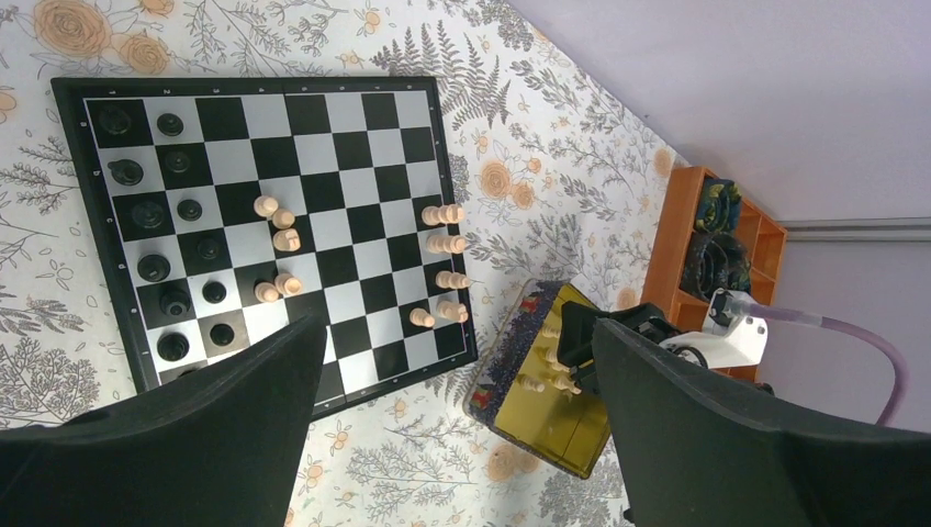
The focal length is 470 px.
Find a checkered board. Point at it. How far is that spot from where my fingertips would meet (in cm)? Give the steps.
Where the fingertips would meet: at (461, 328), depth ≈ 14.9 cm
Checkered board: at (327, 143), depth ≈ 39.1 cm
Forward = object depth - fingertip depth = 39.1 - 14.9 = 24.2 cm
Right of the fingertips ≈ -11.4 cm
Down from the fingertips ≈ -12.3 cm
Distance = √(forward² + right² + down²) = √(24.2² + (-11.4)² + (-12.3)²) = 29.4 cm
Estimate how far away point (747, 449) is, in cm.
6.9
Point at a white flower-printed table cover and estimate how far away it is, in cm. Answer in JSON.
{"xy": [560, 161], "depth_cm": 55.4}
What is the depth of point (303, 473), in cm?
41.1
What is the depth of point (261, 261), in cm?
36.9
